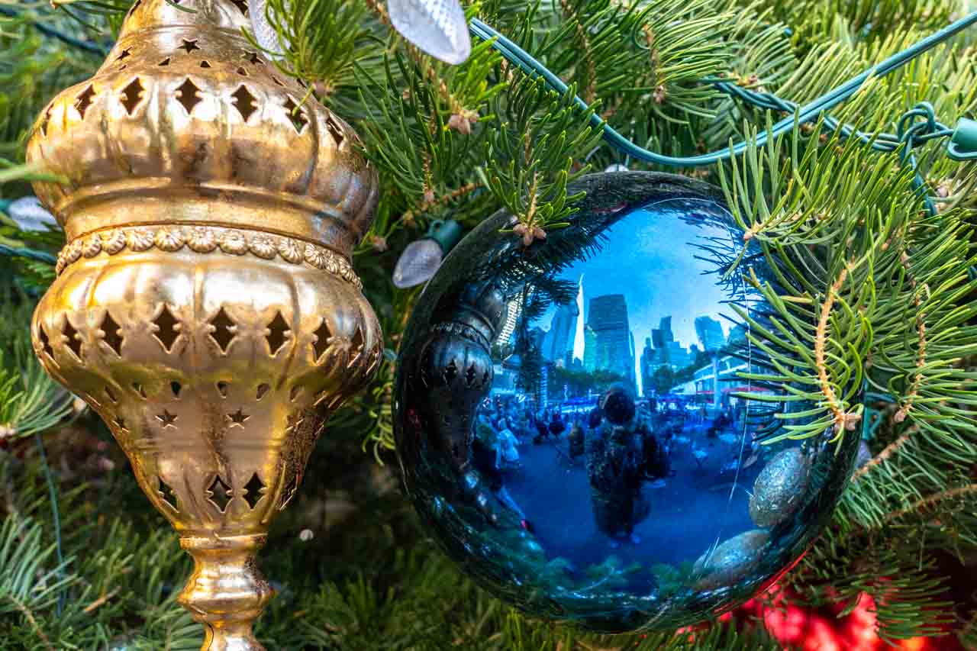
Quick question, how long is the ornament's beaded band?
2.4 inches.
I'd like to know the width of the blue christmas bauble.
3.9 inches.
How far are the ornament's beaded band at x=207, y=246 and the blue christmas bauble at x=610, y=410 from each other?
3.7 inches.
